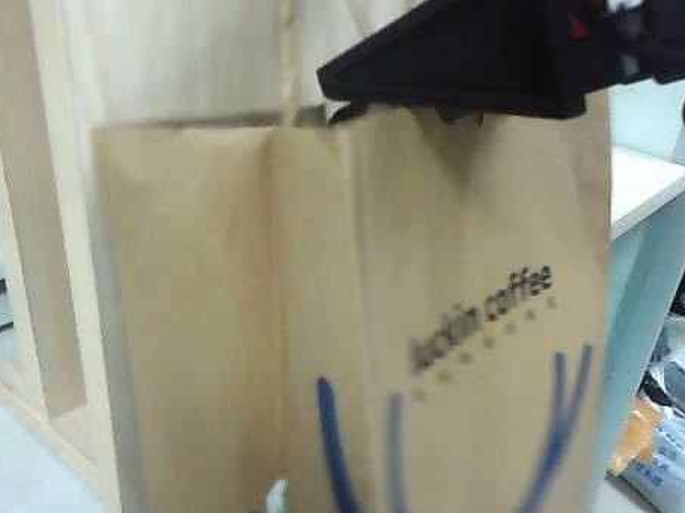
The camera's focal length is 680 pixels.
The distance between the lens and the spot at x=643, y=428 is 1.017 m.
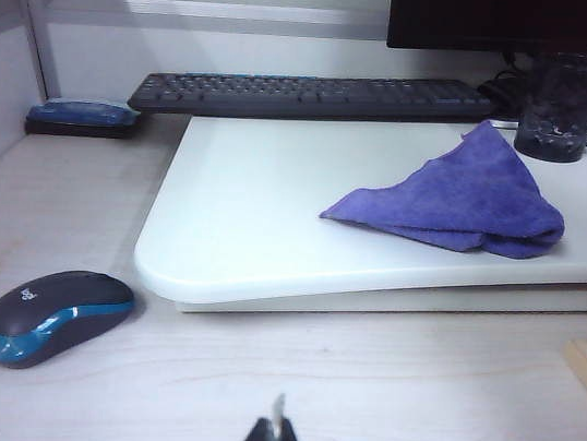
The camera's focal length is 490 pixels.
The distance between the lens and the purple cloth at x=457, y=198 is 0.364 m.
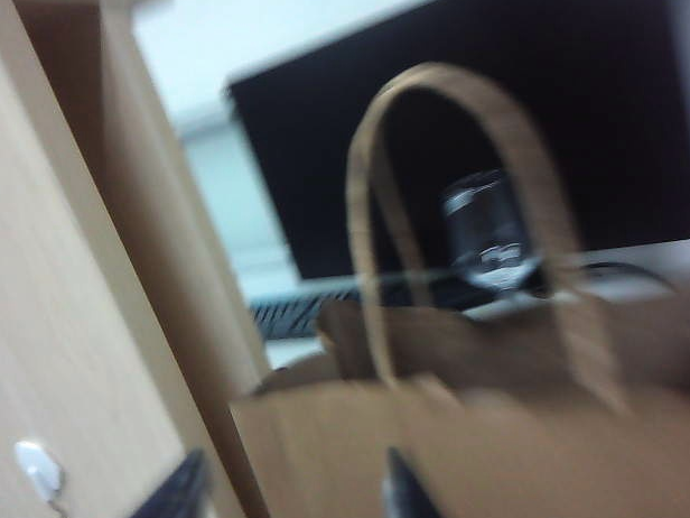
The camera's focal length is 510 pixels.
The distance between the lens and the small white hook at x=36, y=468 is 0.274 m.
